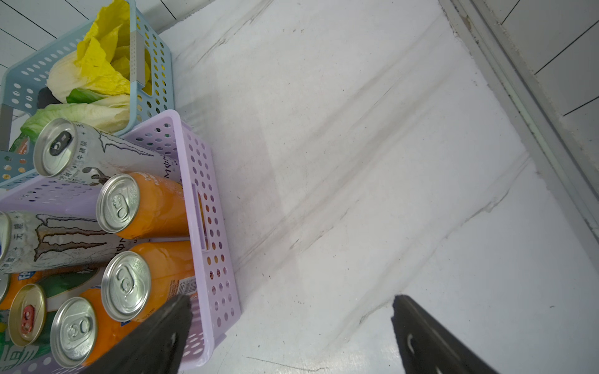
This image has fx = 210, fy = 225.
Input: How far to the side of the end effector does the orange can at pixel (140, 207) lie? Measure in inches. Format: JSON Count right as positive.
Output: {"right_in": -5.7}
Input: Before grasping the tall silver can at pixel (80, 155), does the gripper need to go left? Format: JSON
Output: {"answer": true}
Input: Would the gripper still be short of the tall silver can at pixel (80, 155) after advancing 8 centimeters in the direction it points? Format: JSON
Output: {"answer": true}
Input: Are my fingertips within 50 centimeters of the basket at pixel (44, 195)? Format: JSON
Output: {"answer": true}
